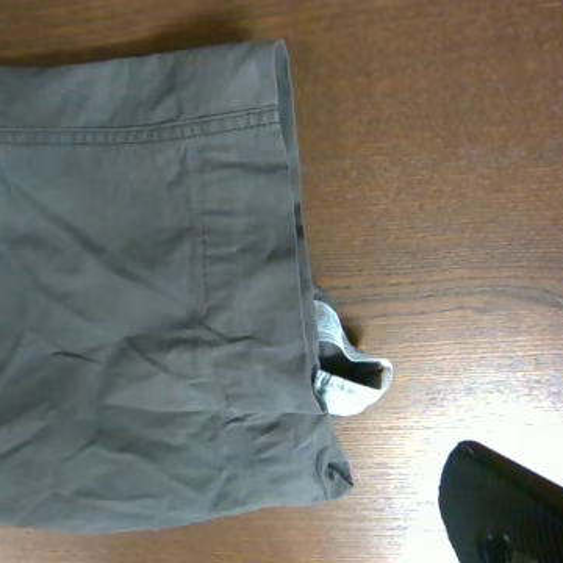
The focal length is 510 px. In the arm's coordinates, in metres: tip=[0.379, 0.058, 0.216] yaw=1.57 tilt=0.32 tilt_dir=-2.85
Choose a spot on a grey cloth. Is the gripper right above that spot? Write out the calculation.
Grey cloth: pixel (11, 279)
Where the gripper would land: (242, 291)
Error right in the image: about -0.152 m
Error up in the image: about 0.005 m
Image right, in the arm's axes = (cos(yaw), sin(yaw)) = (cos(1.57), sin(1.57)) = (0.001, 1.000)
Image up, in the arm's axes = (-sin(yaw), cos(yaw)) = (-1.000, 0.001)
Move = error right * image right + error up * image up = -0.152 * (0.001, 1.000) + 0.005 * (-1.000, 0.001) = (-0.005, -0.152) m
Goal = tip + move = (0.379, 0.058) + (-0.005, -0.152) = (0.374, -0.094) m
Length of the move = sqrt((-0.005)^2 + (-0.152)^2) = 0.152 m
Lined up (within 0.02 m)? 0.152 >= 0.02, so no
